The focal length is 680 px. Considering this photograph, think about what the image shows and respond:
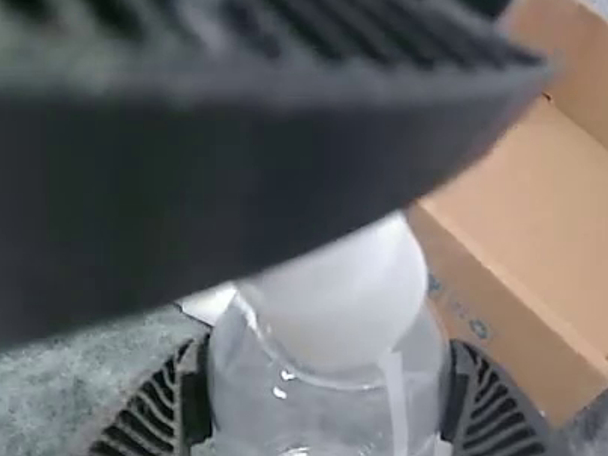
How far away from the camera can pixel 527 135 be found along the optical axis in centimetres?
32.4

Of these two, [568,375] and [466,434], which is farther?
[568,375]

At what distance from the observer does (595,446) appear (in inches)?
9.41

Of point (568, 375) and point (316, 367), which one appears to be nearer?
point (316, 367)

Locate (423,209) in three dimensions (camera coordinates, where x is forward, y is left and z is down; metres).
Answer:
(0.215, -0.038, -0.006)

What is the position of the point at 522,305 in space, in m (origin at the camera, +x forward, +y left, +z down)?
(0.198, -0.065, 0.023)

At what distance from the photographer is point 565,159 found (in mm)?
318

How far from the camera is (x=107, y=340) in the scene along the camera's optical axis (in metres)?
0.23

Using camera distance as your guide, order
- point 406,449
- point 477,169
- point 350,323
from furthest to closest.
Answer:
point 477,169, point 406,449, point 350,323

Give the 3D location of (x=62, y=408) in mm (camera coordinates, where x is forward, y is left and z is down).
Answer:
(218, 75, 56)

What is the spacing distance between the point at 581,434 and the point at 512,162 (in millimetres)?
127

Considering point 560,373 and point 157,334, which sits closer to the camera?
point 560,373

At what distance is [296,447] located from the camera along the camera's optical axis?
121 mm

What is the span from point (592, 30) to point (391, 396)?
254 mm

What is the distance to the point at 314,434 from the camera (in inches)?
4.66

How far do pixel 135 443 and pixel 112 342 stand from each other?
138 millimetres

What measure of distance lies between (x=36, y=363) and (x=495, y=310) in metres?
0.15

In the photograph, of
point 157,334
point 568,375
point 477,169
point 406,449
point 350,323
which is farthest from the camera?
point 477,169

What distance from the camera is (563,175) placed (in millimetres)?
312

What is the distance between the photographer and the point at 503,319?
8.23 inches

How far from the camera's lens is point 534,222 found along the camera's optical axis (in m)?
0.29

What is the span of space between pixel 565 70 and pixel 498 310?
0.493 ft
